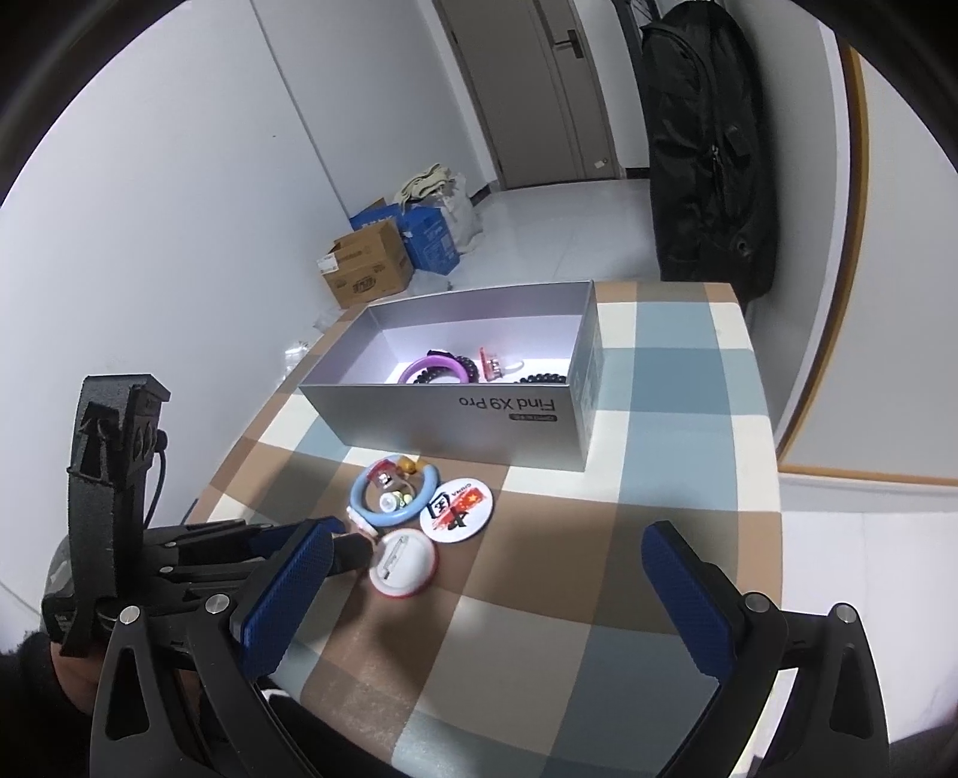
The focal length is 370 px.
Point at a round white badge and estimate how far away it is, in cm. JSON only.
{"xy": [457, 511], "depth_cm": 19.0}
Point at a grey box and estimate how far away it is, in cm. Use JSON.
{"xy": [546, 325], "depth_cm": 24.2}
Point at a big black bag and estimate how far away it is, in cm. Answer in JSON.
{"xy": [730, 214], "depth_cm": 30.7}
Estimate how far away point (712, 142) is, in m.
0.26
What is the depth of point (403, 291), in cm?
116.1
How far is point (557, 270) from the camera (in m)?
1.24
